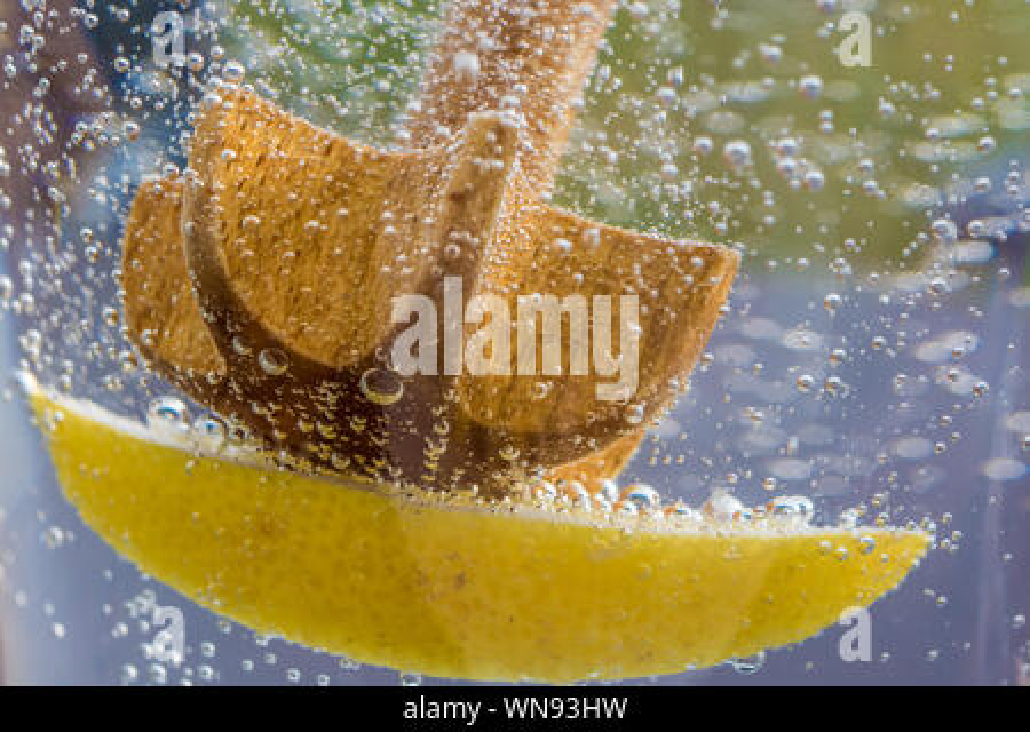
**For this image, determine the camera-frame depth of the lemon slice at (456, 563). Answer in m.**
Looking through the camera, the lemon slice at (456, 563) is about 0.092 m away.

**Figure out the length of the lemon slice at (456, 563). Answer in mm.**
End to end, the lemon slice at (456, 563) spans about 52 mm.

